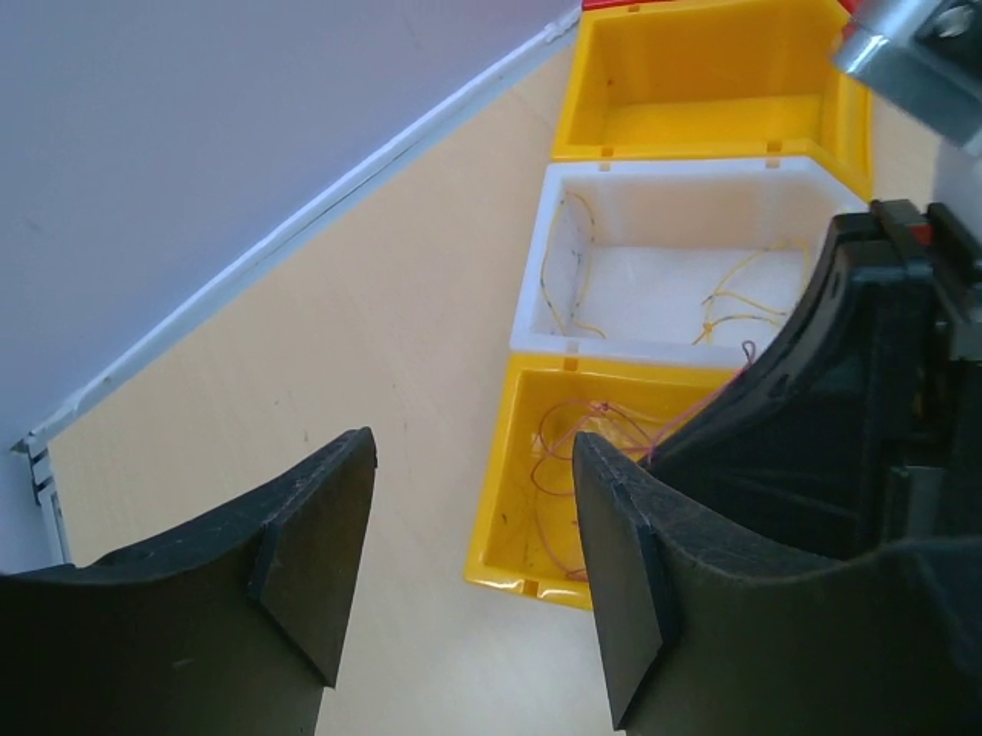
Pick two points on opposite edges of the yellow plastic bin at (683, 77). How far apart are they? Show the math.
Real span: about 17.8 cm
Opposite edges: (573, 65), (870, 102)
Span in pixels = sqrt((870 - 573)^2 + (102 - 65)^2) = 299 px
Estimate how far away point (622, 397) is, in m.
0.32
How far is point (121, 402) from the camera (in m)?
0.51
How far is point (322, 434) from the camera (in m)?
0.43
